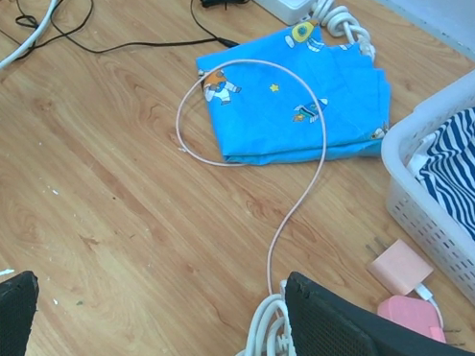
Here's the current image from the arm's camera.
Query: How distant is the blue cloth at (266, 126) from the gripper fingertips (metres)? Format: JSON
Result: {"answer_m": 0.349}
